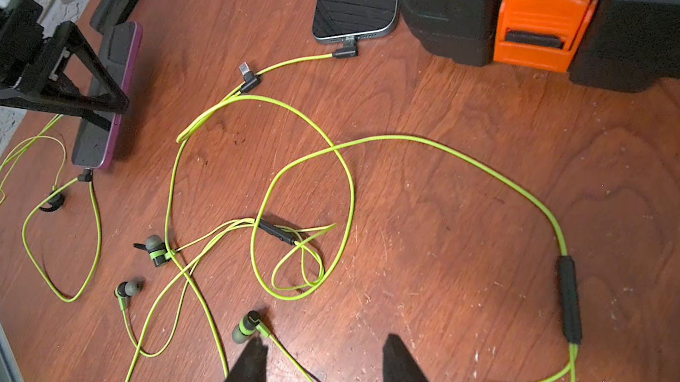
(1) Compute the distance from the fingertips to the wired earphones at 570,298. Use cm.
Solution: 12.5 centimetres
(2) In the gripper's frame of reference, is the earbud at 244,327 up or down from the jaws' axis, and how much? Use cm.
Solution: 8.8 centimetres down
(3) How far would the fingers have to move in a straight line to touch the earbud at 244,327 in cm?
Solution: 13.1 centimetres
